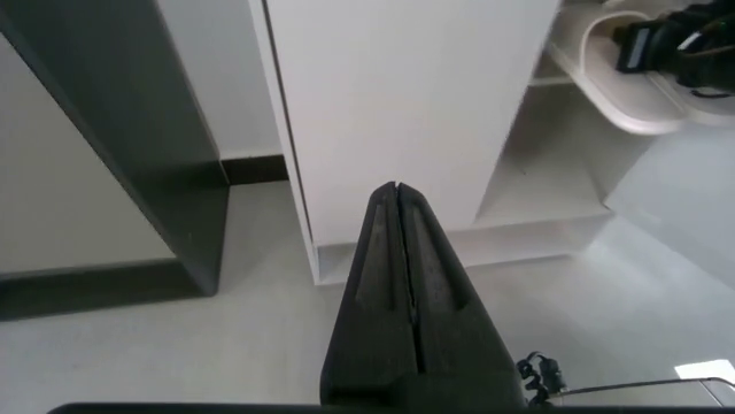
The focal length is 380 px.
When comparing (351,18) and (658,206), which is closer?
(351,18)

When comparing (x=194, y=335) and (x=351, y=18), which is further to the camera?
(x=194, y=335)

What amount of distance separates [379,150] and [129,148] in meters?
0.27

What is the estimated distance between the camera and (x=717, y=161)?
445 mm

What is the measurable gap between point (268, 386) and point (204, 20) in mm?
537

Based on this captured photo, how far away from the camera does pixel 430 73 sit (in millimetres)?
346

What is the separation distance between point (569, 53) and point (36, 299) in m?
0.83

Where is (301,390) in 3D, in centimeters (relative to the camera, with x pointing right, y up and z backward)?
(-9.9, -26.5, -55.9)

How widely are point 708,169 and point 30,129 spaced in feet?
2.39

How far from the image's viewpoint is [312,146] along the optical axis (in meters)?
0.40

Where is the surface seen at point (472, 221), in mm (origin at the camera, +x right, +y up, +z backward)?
(157, -13, -561)

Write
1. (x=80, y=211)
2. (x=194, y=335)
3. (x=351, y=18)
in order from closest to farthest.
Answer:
(x=351, y=18), (x=80, y=211), (x=194, y=335)

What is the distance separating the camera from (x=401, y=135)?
15.84 inches

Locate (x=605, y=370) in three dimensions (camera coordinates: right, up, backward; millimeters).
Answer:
(380, -252, -593)

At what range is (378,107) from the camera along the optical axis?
0.37 m

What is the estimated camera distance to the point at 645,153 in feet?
1.66

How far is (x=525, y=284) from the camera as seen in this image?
0.67 metres

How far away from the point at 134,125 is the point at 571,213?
614 mm

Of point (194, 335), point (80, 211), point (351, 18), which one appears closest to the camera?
point (351, 18)

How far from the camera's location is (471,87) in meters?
0.37

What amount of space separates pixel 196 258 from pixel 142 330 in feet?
0.54

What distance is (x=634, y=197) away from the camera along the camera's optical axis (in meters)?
0.55
